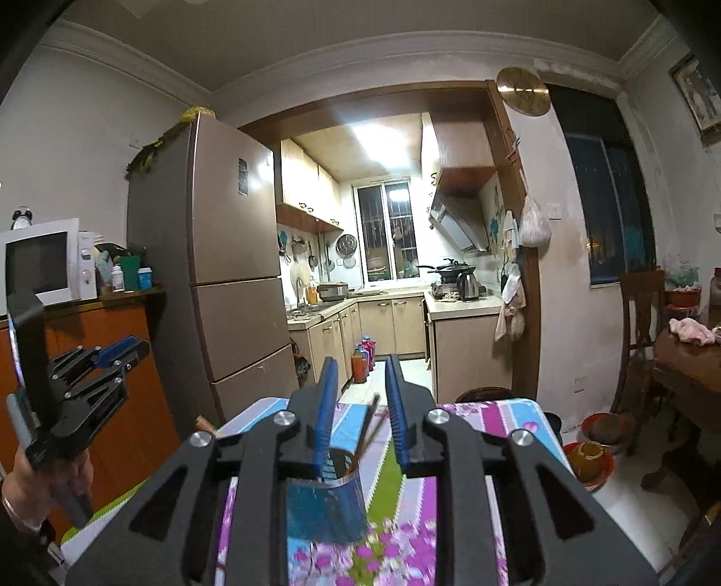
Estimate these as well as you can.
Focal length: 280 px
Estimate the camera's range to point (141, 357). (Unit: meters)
0.202
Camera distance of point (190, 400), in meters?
0.915
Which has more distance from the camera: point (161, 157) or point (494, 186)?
point (494, 186)
